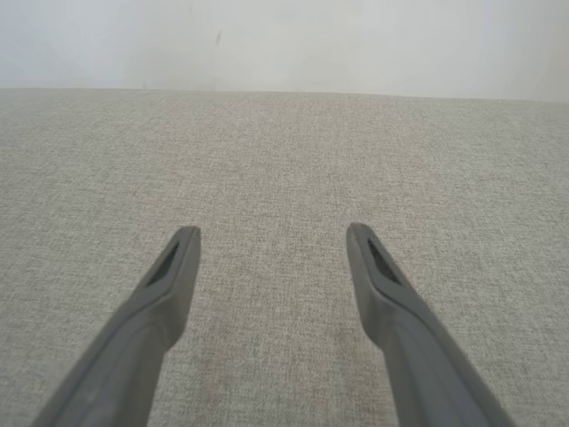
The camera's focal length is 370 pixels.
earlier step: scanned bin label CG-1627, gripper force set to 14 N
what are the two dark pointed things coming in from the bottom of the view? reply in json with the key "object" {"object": "gripper fingers"}
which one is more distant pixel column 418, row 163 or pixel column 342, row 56 pixel column 342, row 56
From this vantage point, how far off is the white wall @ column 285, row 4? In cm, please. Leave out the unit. 45.3
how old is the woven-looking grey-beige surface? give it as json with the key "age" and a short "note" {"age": null, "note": "can't tell the age from a photo"}
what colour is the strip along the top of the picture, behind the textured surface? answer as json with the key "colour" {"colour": "white"}
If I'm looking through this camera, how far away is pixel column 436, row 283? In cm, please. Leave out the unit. 16.4
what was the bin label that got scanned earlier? it was CG-1627
